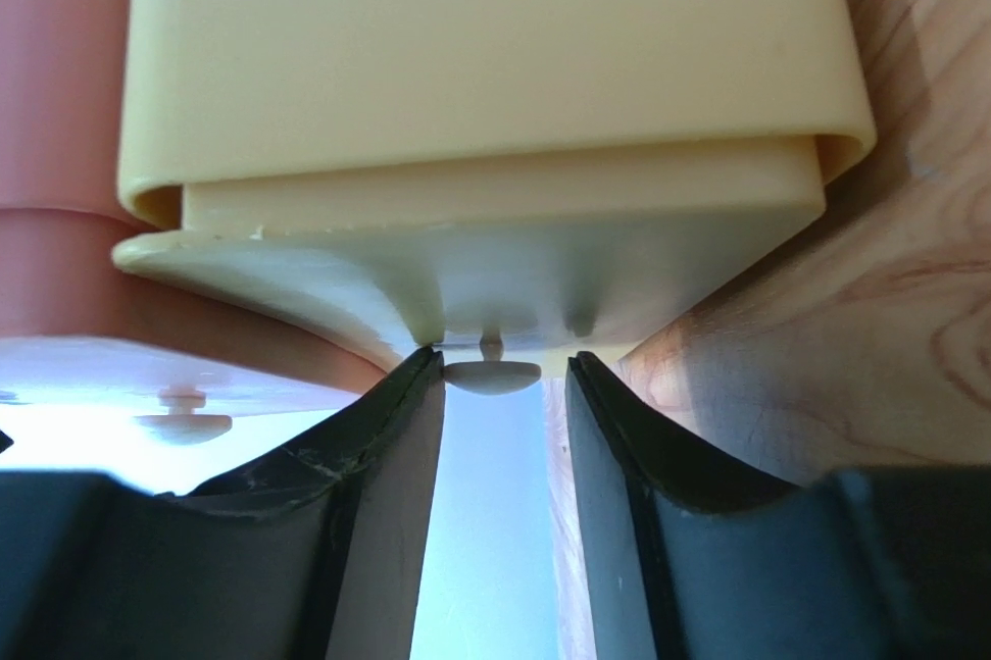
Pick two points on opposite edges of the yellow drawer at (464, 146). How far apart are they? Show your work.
Real span ≈ 6.9 cm
Edges: (119, 146), (874, 146)
Apparent span = 874 - 119 = 755 px
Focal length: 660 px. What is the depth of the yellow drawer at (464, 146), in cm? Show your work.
Depth = focal length * real span / apparent span = 660 * 6.9 / 755 = 6.0 cm
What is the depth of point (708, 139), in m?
0.061
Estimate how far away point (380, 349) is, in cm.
15.1
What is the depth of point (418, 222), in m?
0.061
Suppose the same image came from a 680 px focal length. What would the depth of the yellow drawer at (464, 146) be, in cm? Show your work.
Depth = focal length * real span / apparent span = 680 * 6.9 / 755 = 6.2 cm
